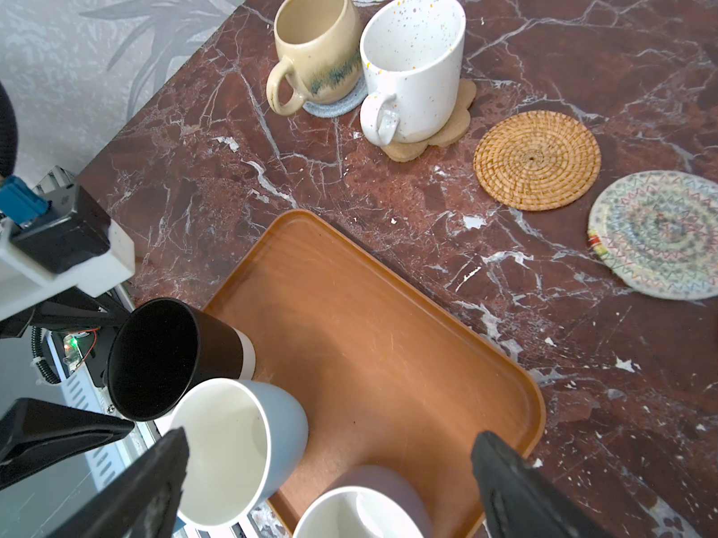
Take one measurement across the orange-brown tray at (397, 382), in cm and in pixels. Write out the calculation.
True span ≈ 22.2 cm
Opposite edges: (274, 508), (429, 299)
Span in the image = √((429 − 274)² + (508 − 299)²) = 260 px
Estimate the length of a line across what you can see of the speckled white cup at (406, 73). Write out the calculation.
True span ≈ 8.6 cm
Opposite edges: (363, 73), (459, 73)
Span in the image = 459 − 363 = 96 px
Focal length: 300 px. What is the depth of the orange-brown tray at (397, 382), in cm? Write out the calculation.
Distance from the camera = focal length × true span ÷ span in the image = 300 × 22.2 ÷ 260 = 25.6 cm
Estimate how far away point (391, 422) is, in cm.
26.6
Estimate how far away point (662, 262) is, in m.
0.242
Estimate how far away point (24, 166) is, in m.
0.529
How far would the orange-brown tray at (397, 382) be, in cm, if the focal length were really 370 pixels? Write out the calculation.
Distance from the camera = focal length × true span ÷ span in the image = 370 × 22.2 ÷ 260 = 31.6 cm
